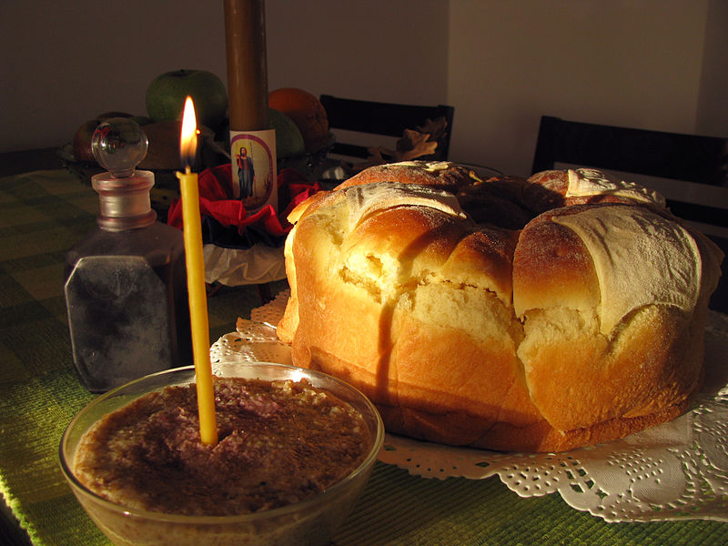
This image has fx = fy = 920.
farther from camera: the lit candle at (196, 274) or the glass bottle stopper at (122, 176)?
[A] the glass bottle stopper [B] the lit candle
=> [A]
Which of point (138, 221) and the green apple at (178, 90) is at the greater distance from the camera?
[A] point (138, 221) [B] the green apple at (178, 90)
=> [B]
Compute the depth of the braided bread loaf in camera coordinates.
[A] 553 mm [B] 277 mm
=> [A]
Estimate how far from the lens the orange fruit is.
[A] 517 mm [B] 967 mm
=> [B]
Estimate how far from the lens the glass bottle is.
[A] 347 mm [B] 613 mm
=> [B]
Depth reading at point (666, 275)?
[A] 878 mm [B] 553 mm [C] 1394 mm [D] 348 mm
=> [B]
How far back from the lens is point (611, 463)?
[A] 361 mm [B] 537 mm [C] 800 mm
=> [B]
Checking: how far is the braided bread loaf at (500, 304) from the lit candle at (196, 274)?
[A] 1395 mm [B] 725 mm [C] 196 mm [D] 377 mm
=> [C]
